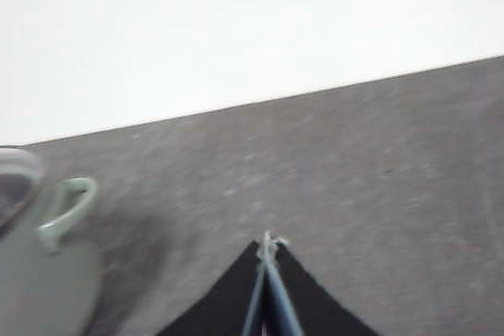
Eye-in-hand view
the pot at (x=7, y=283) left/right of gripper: Left
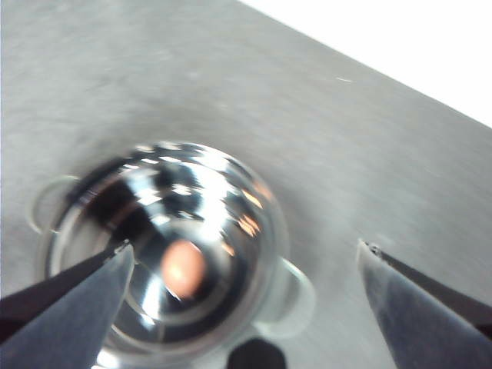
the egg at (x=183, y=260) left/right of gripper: Left
